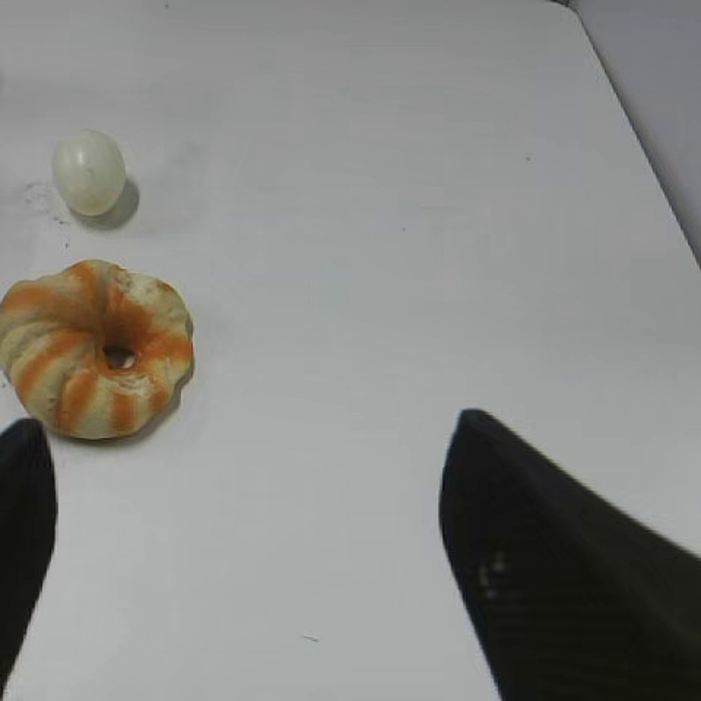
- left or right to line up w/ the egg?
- Left.
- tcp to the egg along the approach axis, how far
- 35.8 centimetres.
